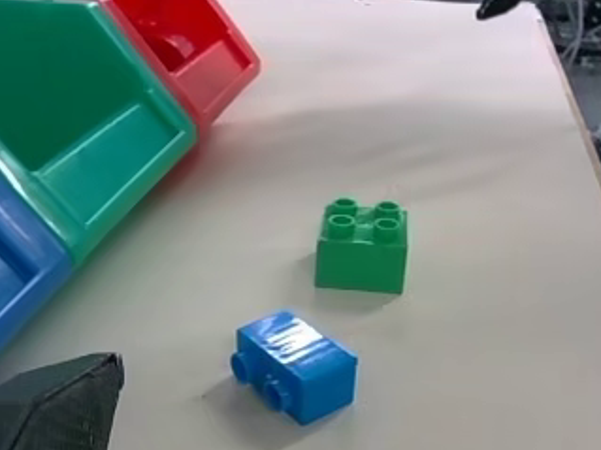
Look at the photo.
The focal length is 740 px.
The physical length of the small blue block at (296, 368) comes to roughly 0.04 m.
In this image, the depth of the small blue block at (296, 368) is roughly 0.20 m.
Along the camera's viewing axis, the red block at (159, 0) is 0.40 m out.
